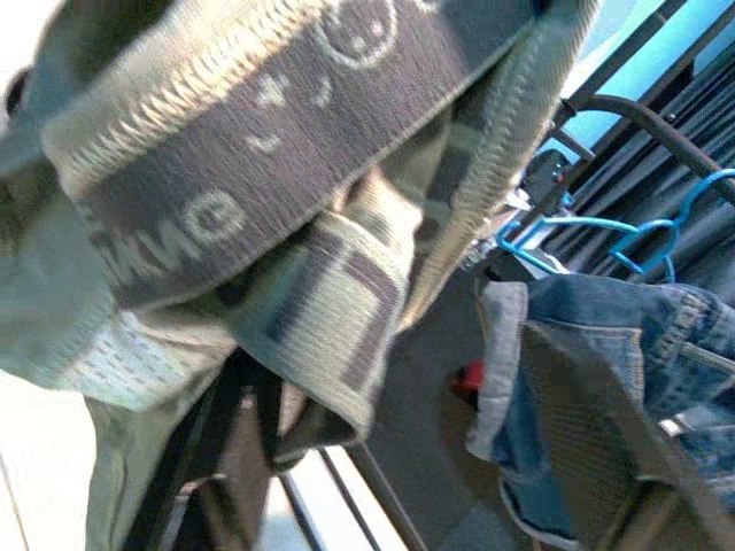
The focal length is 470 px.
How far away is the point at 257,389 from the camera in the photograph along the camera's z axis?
0.08 metres

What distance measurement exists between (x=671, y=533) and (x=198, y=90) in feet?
0.30

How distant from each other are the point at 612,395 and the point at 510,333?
1.180ft

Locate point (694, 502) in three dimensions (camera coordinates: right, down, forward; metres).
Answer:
(0.045, 0.032, 0.064)

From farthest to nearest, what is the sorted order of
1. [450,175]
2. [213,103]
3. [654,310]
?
[654,310], [450,175], [213,103]

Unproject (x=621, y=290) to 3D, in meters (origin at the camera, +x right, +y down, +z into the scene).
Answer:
(0.225, 0.020, 0.411)

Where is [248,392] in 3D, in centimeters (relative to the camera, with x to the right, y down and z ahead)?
(-2.0, 2.0, 7.6)

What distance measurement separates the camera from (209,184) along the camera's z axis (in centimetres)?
6.9

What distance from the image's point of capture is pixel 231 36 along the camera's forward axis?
0.07 m

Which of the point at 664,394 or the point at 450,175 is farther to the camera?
the point at 664,394

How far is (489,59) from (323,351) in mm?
57

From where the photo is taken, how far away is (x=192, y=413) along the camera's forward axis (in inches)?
3.03

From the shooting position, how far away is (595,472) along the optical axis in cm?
7.5

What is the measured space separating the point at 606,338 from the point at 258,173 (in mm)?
413

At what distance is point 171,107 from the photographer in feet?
0.22

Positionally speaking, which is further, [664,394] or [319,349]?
[664,394]

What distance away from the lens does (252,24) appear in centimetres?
6.8

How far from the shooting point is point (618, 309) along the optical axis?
41.0 cm

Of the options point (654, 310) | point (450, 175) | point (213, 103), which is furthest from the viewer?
point (654, 310)

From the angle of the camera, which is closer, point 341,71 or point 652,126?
point 341,71

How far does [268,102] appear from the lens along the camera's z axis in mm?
70

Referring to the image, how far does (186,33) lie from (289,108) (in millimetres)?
18
